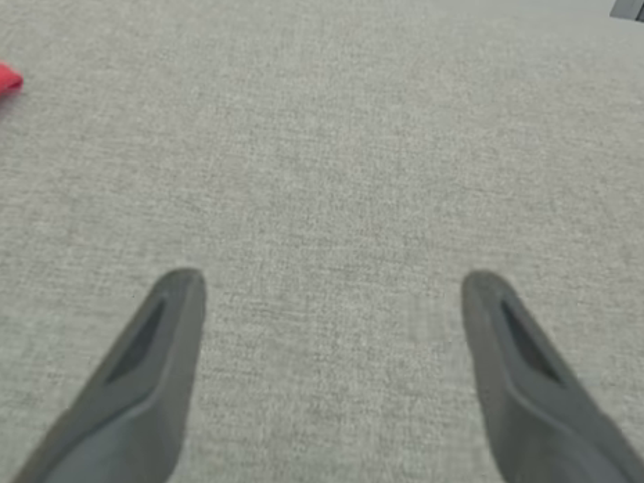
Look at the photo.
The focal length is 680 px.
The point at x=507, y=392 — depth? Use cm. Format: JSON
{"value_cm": 8.1}
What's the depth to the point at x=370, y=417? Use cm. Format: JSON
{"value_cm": 15.8}
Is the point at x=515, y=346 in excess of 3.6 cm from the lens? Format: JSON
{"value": true}
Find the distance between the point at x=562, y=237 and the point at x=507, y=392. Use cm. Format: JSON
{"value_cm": 14.0}
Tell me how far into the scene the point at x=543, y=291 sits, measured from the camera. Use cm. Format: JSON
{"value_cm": 19.1}
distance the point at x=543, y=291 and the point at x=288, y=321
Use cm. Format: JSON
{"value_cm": 7.4}
